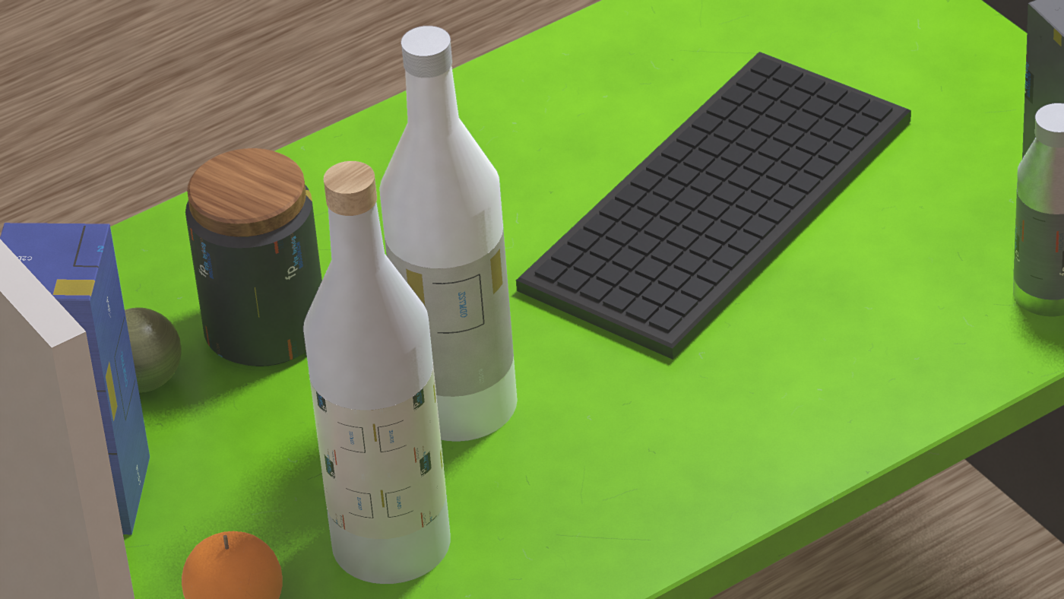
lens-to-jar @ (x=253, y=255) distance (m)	2.4
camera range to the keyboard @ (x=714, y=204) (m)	2.6
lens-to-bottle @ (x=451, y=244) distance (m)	2.3
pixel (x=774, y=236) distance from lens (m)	2.6
